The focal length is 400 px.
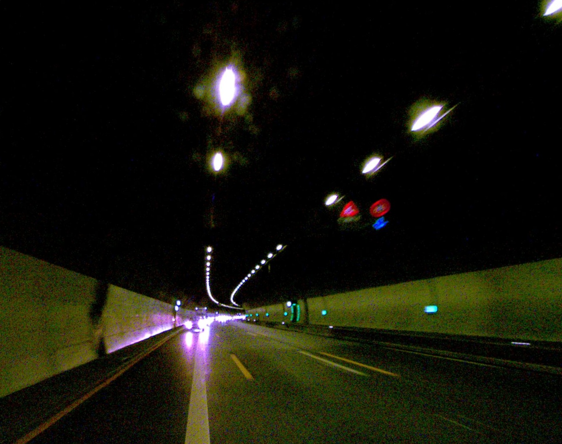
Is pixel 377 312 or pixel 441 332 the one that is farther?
pixel 377 312

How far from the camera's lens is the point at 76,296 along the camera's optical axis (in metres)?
11.9

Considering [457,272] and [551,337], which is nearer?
[551,337]

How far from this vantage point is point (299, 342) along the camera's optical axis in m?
20.8

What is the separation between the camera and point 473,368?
11.1m

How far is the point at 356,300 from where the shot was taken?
113 feet

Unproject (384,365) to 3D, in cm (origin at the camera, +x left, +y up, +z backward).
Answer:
(-291, -413, -1170)

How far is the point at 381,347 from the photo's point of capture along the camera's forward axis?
54.9 ft

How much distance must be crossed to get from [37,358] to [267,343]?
1317 centimetres

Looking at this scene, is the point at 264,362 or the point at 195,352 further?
the point at 195,352

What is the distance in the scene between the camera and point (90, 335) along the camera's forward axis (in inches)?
518

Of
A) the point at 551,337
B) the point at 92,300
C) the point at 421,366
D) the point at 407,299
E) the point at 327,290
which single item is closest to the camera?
the point at 421,366

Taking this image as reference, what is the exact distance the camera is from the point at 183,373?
1038 cm

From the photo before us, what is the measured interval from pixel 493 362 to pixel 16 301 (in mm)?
11566

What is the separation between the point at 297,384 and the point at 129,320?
15.1m

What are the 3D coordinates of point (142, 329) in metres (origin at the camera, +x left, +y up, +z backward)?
(9.14, -6.84, -24.52)

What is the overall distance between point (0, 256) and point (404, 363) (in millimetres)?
10950

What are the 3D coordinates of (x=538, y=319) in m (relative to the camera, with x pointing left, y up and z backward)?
(-9.49, -3.87, -16.92)

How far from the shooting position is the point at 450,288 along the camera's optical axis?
22315 mm

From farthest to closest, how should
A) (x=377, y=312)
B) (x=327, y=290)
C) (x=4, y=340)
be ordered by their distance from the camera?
(x=327, y=290) → (x=377, y=312) → (x=4, y=340)

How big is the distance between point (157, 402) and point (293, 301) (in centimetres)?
5141

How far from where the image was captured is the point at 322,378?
949 cm

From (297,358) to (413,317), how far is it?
14182mm
